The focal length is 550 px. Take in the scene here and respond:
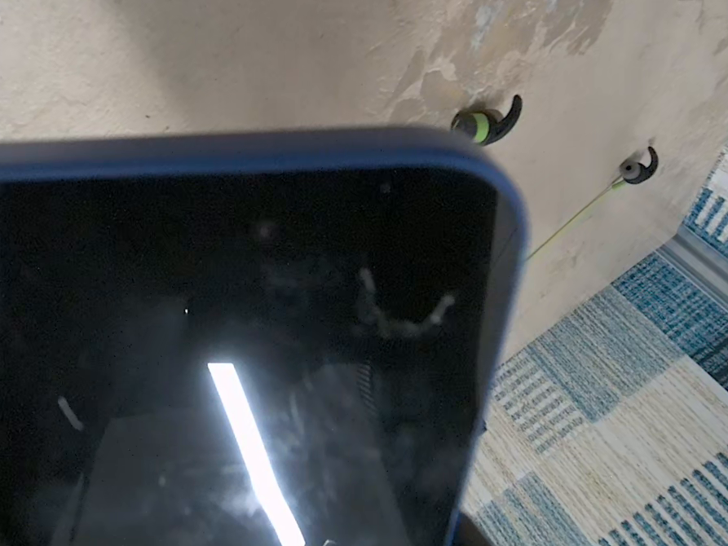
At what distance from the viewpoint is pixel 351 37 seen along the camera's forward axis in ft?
0.60

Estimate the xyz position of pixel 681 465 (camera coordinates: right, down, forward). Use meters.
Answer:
(0.322, 0.186, 0.676)

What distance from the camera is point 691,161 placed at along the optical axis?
529 millimetres

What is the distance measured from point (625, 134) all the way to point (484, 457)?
43.3 centimetres

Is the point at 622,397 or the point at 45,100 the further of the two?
the point at 622,397

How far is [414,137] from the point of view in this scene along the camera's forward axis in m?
0.06

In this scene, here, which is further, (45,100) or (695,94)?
(695,94)

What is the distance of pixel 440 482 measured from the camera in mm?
87

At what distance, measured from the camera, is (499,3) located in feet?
0.72

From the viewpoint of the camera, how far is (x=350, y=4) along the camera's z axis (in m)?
0.17

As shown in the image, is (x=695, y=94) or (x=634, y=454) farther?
(x=634, y=454)

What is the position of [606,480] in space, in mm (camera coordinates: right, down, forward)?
(253, 209, 685)

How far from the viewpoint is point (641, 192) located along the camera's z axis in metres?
0.50

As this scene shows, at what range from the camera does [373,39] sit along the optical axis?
0.19 meters

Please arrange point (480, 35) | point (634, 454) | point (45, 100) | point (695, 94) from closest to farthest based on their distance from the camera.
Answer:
point (45, 100), point (480, 35), point (695, 94), point (634, 454)

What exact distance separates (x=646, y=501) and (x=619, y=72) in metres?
0.50

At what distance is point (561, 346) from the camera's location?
2.429 ft

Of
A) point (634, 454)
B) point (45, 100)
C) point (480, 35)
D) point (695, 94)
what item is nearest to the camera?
point (45, 100)

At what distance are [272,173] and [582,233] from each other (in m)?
0.48

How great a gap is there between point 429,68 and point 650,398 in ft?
1.95

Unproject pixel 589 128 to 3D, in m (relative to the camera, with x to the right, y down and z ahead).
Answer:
(0.128, -0.083, 0.355)

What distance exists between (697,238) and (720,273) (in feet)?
0.14

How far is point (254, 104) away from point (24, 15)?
7.8 centimetres
